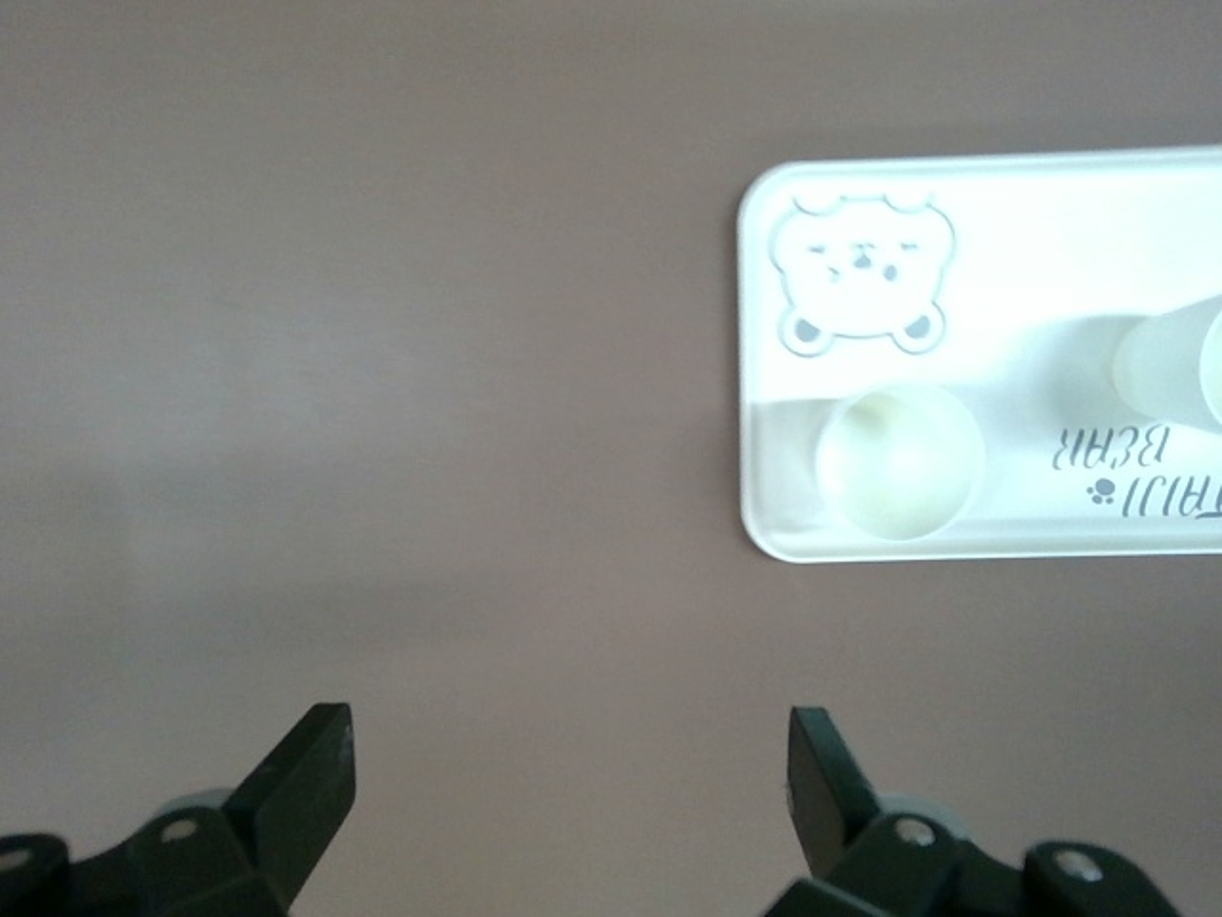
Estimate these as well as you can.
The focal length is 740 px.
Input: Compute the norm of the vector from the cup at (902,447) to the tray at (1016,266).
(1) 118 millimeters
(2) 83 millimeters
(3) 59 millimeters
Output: (1) 118 millimeters
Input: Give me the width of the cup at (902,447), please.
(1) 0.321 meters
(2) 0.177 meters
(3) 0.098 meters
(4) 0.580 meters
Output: (3) 0.098 meters
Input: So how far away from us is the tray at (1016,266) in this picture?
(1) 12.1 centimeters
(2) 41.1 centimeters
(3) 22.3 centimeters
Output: (2) 41.1 centimeters
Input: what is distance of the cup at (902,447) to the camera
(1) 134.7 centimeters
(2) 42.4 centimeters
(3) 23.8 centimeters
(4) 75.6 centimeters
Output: (2) 42.4 centimeters
